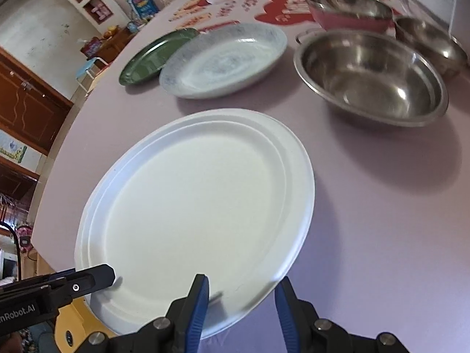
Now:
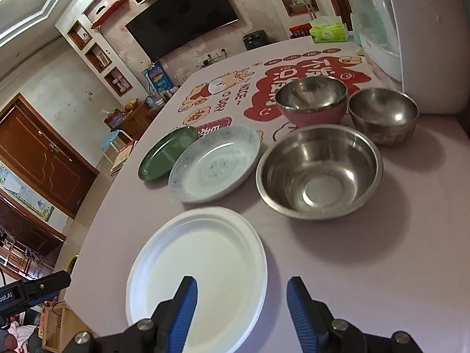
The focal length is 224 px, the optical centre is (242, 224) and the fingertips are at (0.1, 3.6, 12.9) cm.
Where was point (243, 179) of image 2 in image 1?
[263, 74]
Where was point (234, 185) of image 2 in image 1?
[252, 79]
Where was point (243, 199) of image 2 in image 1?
[264, 96]
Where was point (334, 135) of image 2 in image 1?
[388, 46]
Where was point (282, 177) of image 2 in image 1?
[322, 70]
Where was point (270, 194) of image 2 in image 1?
[313, 79]
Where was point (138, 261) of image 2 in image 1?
[112, 172]
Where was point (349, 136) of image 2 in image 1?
[405, 53]
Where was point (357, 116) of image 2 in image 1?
[410, 36]
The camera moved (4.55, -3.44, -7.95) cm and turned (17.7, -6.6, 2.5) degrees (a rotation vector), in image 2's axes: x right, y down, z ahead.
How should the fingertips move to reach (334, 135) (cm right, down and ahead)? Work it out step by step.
In image 1: (388, 46)
Lens distortion: too large to triangulate
Depth by eye ≈ 26.2 cm
Right of the camera ≈ 12.2 cm
Down from the camera ≈ -11.8 cm
From the fingertips = (right, down, depth) - fingertips = (12.2, -11.8, 26.2) - (0.1, 3.6, 12.9) = (12.1, -15.4, 13.3) cm
Would closing now pinch that exact spot? no
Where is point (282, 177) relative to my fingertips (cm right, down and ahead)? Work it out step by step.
In image 1: (322, 70)
Lens distortion: too large to triangulate
Depth by eye ≈ 28.8 cm
Right of the camera ≈ 5.3 cm
Down from the camera ≈ -6.2 cm
From the fingertips = (right, down, depth) - fingertips = (5.3, -6.2, 28.8) - (0.1, 3.6, 12.9) = (5.2, -9.8, 15.9) cm
Would closing now pinch that exact spot? no
